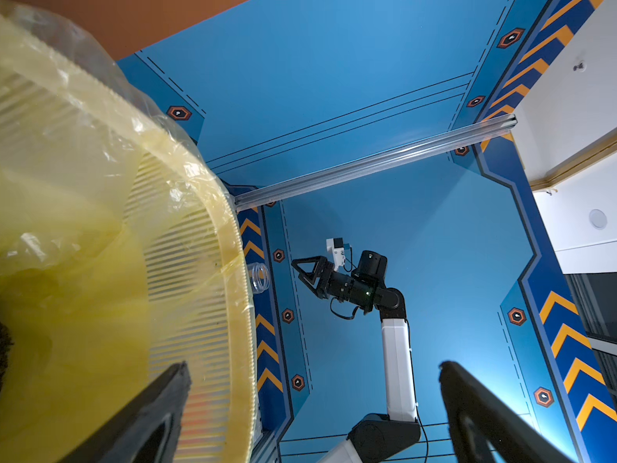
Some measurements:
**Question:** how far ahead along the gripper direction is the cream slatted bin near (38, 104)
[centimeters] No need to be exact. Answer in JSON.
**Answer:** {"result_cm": 8}

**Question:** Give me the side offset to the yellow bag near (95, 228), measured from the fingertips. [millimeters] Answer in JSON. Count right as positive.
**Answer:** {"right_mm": -194}

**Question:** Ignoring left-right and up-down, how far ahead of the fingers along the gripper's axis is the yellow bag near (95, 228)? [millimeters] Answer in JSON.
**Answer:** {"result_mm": 142}

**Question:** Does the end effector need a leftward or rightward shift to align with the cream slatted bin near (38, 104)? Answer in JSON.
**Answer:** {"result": "left"}

